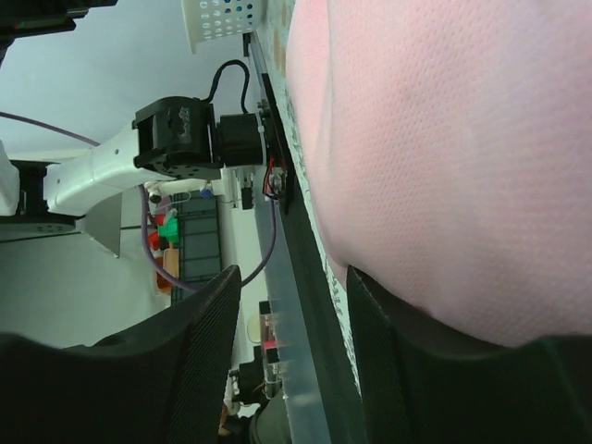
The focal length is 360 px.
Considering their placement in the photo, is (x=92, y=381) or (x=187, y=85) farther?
(x=187, y=85)

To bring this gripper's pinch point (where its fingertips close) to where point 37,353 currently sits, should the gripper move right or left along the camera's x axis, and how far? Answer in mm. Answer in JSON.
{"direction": "left", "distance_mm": 26}

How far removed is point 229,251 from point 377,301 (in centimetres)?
269.8

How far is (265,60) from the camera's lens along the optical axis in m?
0.458

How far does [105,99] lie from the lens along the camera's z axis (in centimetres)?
67.9

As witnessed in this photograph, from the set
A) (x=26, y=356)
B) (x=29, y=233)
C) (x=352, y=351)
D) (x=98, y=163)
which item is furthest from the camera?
(x=29, y=233)

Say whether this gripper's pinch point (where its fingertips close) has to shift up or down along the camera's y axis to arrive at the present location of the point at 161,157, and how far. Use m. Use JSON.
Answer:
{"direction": "up", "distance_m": 0.090}

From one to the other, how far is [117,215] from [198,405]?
3.563 feet

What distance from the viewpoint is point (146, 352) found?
0.199 ft

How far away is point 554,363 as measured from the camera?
0.034 m

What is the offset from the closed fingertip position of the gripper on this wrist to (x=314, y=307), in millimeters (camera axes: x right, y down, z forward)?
(17, 52, 169)

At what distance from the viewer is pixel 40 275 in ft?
9.587

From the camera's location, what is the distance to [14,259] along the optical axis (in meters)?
2.999

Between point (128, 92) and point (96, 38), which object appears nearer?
point (96, 38)

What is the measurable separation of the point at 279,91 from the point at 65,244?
10.951ft

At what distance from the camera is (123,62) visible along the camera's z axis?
63.1cm

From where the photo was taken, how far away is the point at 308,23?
133 millimetres

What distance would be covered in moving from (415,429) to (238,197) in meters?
1.468

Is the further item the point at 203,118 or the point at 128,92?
the point at 128,92

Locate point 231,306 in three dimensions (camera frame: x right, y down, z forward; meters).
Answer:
(-0.022, 0.028, 0.125)

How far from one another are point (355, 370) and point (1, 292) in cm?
358.8

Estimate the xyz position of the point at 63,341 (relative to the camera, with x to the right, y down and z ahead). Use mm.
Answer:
(-1719, 852, 2651)

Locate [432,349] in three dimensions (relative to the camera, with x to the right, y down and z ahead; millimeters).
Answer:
(25, 22, 66)

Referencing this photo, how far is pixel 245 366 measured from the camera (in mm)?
1032

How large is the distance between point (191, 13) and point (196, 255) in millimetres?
2468

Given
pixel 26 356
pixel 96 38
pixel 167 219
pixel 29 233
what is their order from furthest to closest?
pixel 167 219, pixel 96 38, pixel 29 233, pixel 26 356

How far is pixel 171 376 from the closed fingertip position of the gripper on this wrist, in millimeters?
85
